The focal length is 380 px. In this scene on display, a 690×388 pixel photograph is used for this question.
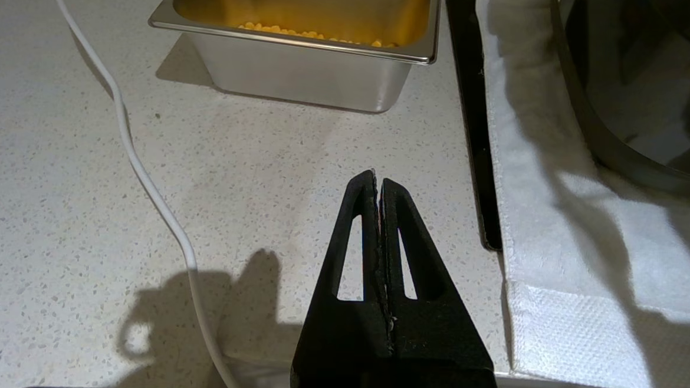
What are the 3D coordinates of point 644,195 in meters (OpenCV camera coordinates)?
(0.280, 0.002, 0.362)

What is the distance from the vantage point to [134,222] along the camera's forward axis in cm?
32.5

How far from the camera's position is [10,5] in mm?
479

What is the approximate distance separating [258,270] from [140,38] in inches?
13.71

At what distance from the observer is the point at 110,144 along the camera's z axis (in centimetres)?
37.2

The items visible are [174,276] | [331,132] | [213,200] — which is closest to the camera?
[174,276]

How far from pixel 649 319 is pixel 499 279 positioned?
0.113 metres

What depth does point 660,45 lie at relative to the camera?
278mm

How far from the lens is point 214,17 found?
0.420m

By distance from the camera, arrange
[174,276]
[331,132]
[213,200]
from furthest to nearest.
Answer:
1. [331,132]
2. [213,200]
3. [174,276]

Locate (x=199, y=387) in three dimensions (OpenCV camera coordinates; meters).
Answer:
(-0.100, 0.132, 0.256)

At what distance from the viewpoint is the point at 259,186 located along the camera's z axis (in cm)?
35.3

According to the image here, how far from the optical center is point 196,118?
0.395 m

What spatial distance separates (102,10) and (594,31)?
1.855 feet

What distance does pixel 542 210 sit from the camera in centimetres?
34.8

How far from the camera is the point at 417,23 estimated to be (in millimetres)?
378

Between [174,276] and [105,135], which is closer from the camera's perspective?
[174,276]

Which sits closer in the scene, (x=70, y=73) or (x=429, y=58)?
(x=429, y=58)

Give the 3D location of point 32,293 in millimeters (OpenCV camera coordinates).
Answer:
(-243, 78, 287)

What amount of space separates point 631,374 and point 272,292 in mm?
268

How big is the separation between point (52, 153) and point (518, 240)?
440mm

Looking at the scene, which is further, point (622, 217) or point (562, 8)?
point (562, 8)

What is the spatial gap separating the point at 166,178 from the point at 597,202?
0.400 meters
